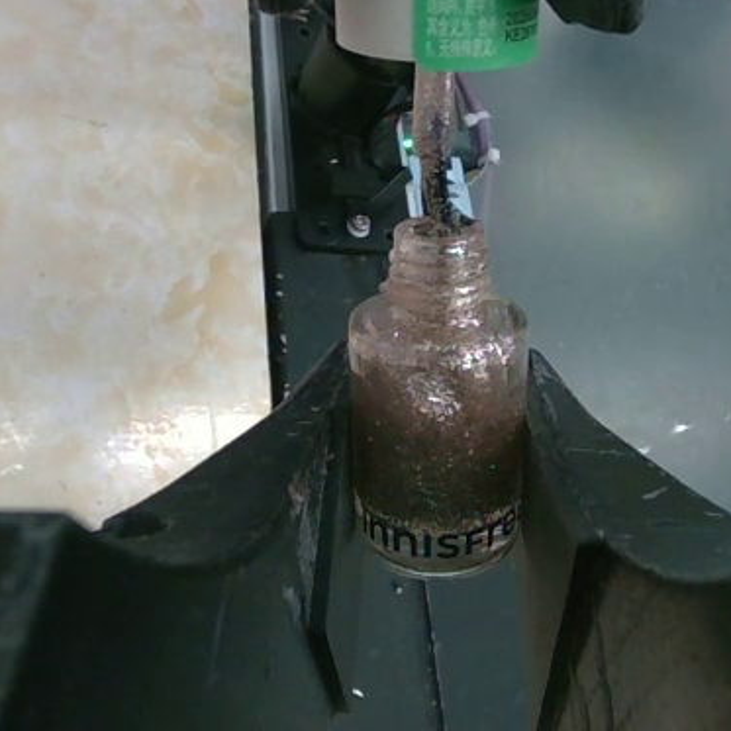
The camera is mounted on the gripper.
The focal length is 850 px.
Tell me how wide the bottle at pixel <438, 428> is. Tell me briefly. I'd say 2.3 centimeters.
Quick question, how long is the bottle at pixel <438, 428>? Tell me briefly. It comes to about 4.7 centimeters.
